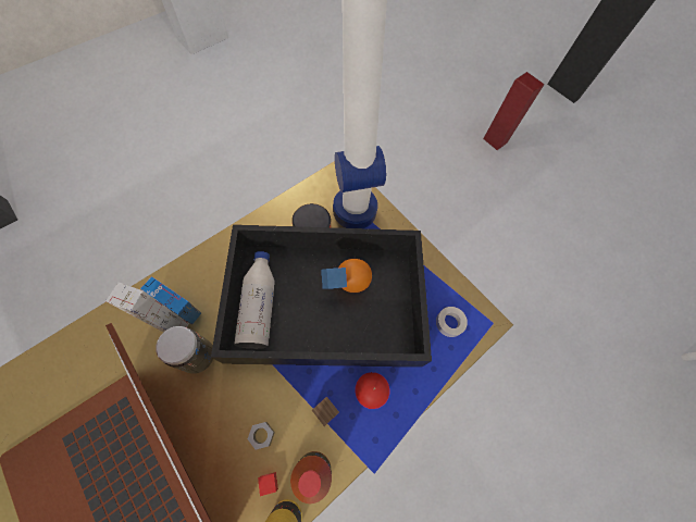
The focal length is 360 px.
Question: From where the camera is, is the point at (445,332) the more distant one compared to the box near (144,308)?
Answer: yes

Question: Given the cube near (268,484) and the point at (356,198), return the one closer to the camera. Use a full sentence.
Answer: Of the two, the cube near (268,484) and the point at (356,198), the one nearest the camera is the cube near (268,484).

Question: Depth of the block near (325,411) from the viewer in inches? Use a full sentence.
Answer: Measured from the camera, the block near (325,411) is 24.3 inches away.

